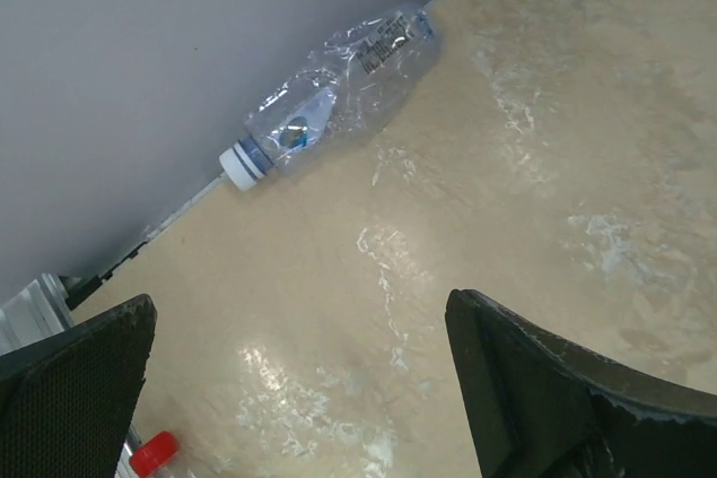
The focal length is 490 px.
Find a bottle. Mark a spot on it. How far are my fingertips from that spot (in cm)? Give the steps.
Where the fingertips would meet: at (309, 297), depth ≈ 14.8 cm
Bottle: at (332, 106), depth ≈ 37.7 cm
Forward = object depth - fingertip depth = 37.7 - 14.8 = 22.9 cm
Right of the fingertips ≈ 0.6 cm
Down from the fingertips ≈ -10.9 cm
Distance = √(forward² + right² + down²) = √(22.9² + 0.6² + (-10.9)²) = 25.4 cm
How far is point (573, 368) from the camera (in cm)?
8.6
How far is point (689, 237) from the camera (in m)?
0.314
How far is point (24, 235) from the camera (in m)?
0.349
